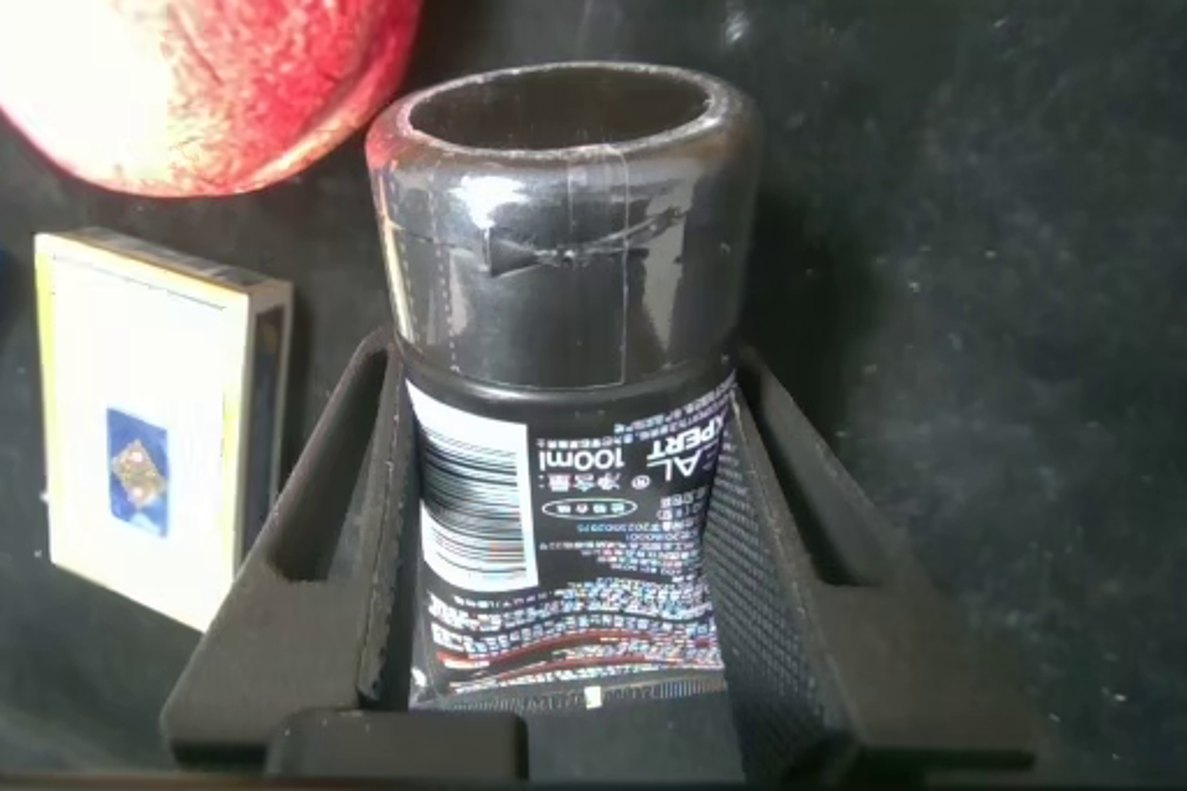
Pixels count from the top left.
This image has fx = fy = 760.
[request] I'm wondering whether the dark bottle near x=564, y=172 is less wide than 7 centimetres. True or false?
[reply] true
[request] What's the physical length of the dark bottle near x=564, y=172? Reply in plain English.
[reply] The longest measurement of the dark bottle near x=564, y=172 is around 10.8 centimetres.
[request] I need to know which of the box near x=163, y=323 and the dark bottle near x=564, y=172 is farther from the camera. Reply in plain English.
[reply] Between the dark bottle near x=564, y=172 and the box near x=163, y=323, the one that lies farther from the camera is the box.
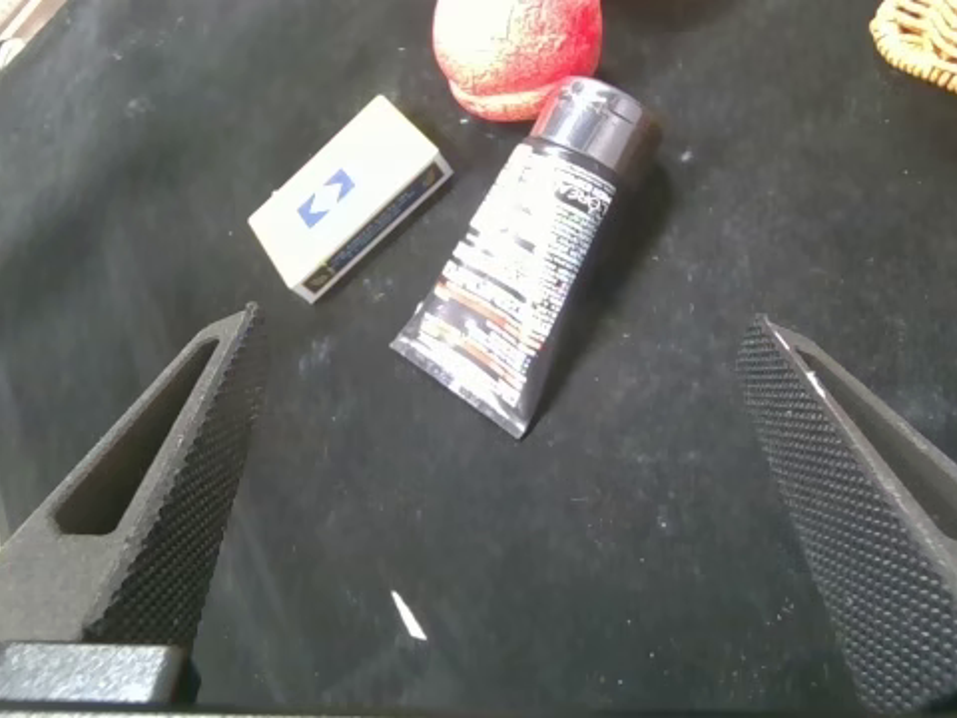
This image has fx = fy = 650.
[request] What's the physical length of the box near x=375, y=170? Reply in plain English.
[reply] The longest measurement of the box near x=375, y=170 is around 9.6 centimetres.
